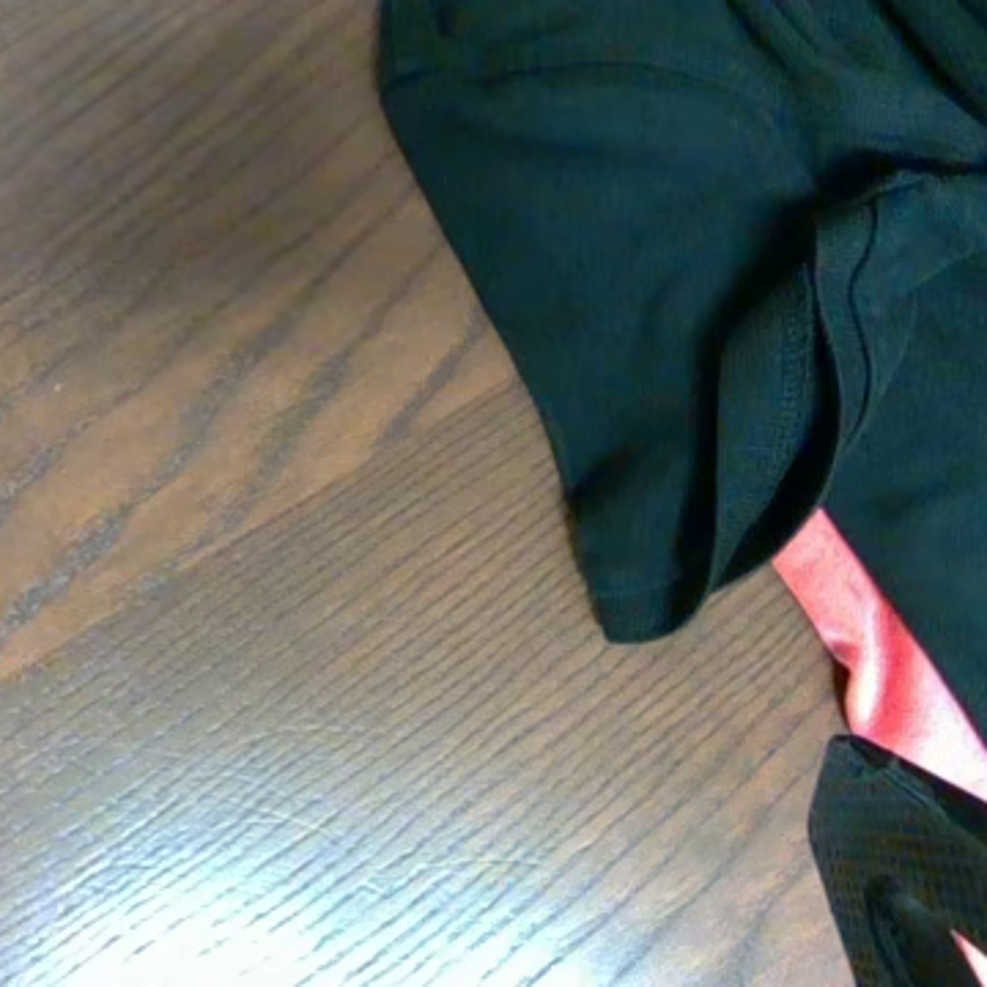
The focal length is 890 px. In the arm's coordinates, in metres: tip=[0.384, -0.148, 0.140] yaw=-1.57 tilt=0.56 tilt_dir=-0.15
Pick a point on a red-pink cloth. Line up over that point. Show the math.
Red-pink cloth: at (897, 673)
Going straight down, the gripper lands at: (320, 684)
Offset right in the picture: about 0.163 m
Offset up in the picture: about 0.003 m
Picture right, in the arm's axes = (cos(yaw), sin(yaw)) = (cos(-1.57), sin(-1.57)) = (0.001, -1.000)
Picture up, in the arm's axes = (-sin(yaw), cos(yaw)) = (1.000, 0.001)
Move = offset right * picture right + offset up * picture up = 0.163 * (0.001, -1.000) + 0.003 * (1.000, 0.001) = (0.003, -0.163) m
New position = tip + move = (0.384, -0.148) + (0.003, -0.163) = (0.387, -0.311) m
Length of the move = sqrt(0.003^2 + (-0.163)^2) = 0.163 m
Lined up to begin with (within 0.02 m)? 0.163 >= 0.02, so no
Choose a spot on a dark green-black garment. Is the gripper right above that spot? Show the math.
Dark green-black garment: at (870, 275)
Going straight down, the gripper lands at: (320, 684)
Offset right in the picture: about 0.145 m
Offset up in the picture: about 0.110 m
Picture right, in the arm's axes = (cos(yaw), sin(yaw)) = (cos(-1.57), sin(-1.57)) = (0.001, -1.000)
Picture up, in the arm's axes = (-sin(yaw), cos(yaw)) = (1.000, 0.001)
Move = offset right * picture right + offset up * picture up = 0.145 * (0.001, -1.000) + 0.110 * (1.000, 0.001) = (0.110, -0.145) m
New position = tip + move = (0.384, -0.148) + (0.110, -0.145) = (0.494, -0.293) m
Length of the move = sqrt(0.110^2 + (-0.145)^2) = 0.182 m
Lined up (within 0.02 m)? 0.182 >= 0.02, so no
